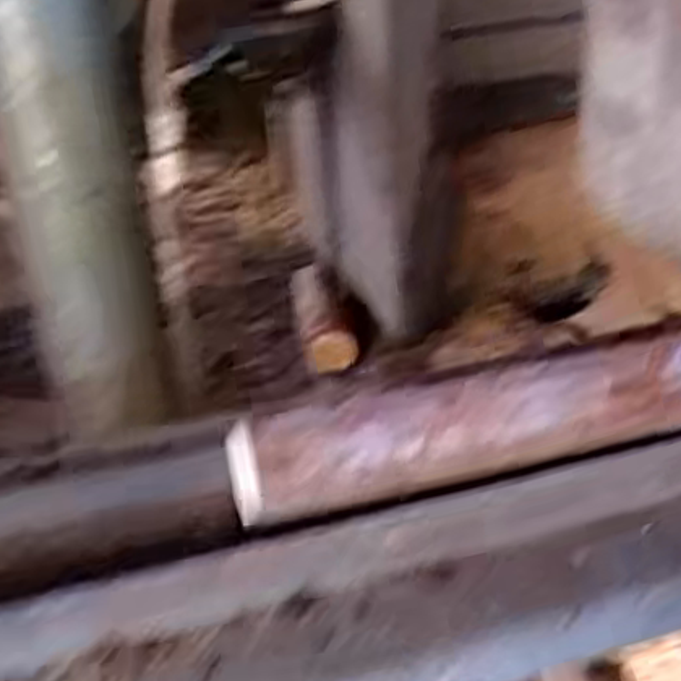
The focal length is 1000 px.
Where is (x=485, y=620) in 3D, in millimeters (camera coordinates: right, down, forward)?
(91, 176, 616)

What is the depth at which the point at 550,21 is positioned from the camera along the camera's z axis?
244.4 centimetres

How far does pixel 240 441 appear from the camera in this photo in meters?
0.69

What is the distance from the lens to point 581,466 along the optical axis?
72.3 centimetres

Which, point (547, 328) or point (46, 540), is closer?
point (46, 540)

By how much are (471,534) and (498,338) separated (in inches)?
84.50

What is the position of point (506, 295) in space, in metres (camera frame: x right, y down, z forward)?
(0.458, -0.120, 2.763)

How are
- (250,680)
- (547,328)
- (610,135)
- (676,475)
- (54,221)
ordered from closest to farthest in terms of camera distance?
(250,680), (676,475), (54,221), (610,135), (547,328)

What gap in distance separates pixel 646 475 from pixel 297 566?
0.27 m

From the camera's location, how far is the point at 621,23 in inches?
52.15

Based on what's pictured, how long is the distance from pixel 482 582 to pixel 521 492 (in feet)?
0.26

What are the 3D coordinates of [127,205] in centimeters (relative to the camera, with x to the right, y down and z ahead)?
(-28.0, -17.6, 132.4)

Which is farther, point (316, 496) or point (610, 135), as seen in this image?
point (610, 135)

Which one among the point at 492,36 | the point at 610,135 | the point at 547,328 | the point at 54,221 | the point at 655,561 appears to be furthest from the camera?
the point at 547,328

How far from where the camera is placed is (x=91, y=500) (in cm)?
73.5

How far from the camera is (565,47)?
2564mm

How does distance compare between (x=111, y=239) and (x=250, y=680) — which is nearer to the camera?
(x=250, y=680)

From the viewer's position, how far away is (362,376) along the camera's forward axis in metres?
2.88

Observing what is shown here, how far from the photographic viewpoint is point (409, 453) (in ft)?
2.29

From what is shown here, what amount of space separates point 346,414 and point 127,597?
19.3 cm

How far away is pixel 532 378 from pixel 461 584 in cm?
16.6

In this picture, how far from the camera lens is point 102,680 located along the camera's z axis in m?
0.58

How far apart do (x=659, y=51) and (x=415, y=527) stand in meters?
0.83
